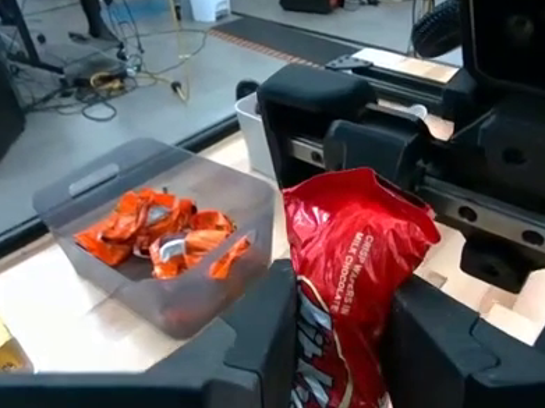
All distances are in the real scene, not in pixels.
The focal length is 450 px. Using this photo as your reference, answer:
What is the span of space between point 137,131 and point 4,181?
2.265 feet

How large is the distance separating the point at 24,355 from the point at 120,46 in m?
3.377

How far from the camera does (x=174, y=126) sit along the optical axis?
2569 mm

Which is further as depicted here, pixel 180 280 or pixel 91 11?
pixel 91 11

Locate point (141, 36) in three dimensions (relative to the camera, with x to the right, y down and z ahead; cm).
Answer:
(-110.1, -141.3, 384.5)

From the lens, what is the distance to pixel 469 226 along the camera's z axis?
0.143 m

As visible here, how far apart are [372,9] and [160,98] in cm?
240.3

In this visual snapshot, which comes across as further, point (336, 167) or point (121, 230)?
point (121, 230)

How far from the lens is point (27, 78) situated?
318.2cm

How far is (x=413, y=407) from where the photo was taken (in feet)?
0.254

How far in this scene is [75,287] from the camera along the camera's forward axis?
435 mm

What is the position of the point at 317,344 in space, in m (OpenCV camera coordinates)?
(0.009, 0.028, 0.088)

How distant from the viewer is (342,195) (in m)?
0.100

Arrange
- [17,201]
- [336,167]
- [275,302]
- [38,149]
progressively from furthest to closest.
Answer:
[38,149] > [17,201] > [336,167] > [275,302]

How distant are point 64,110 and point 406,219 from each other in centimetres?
303.3

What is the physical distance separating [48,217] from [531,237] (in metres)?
0.410

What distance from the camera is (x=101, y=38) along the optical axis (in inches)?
135.59

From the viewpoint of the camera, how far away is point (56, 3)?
4181 mm

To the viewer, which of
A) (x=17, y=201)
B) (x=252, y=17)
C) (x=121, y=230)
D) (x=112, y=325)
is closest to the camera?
(x=112, y=325)

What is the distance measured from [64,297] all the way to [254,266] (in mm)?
180

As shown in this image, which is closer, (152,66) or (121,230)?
(121,230)

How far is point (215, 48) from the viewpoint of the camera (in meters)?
3.625

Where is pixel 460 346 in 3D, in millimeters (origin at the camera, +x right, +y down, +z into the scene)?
(28, 21, 65)
